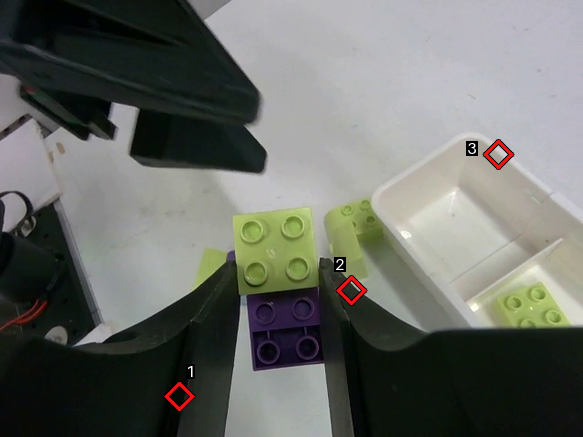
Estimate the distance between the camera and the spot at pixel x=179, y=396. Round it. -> I'd estimate 3 in.
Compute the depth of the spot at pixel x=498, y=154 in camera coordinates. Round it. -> Its depth is about 10 in.
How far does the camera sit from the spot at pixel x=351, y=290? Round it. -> Somewhere near 4 in.
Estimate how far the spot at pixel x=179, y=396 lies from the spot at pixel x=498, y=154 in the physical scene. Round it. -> I'd say 10 in.
